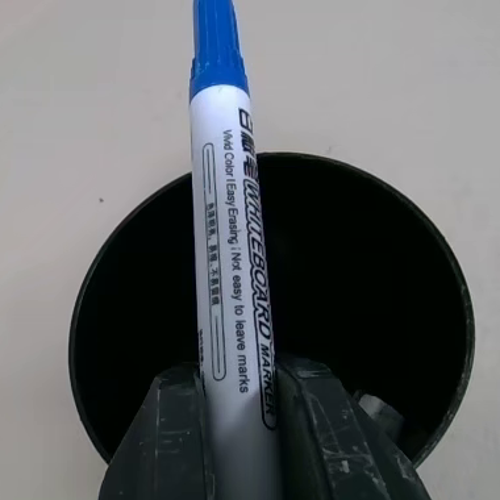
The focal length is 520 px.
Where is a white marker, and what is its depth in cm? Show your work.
Position in the image: (232, 263)
Edges: (196, 303), (268, 298)
Apparent span = √((268 − 196)² + (303 − 298)²) = 72 px
True span ≈ 1.3 cm
Distance from the camera = focal length × true span / apparent span = 520 × 1.3 / 72 = 9.4 cm
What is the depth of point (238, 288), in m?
0.10
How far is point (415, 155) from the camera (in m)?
0.23
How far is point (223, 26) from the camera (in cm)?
11.7
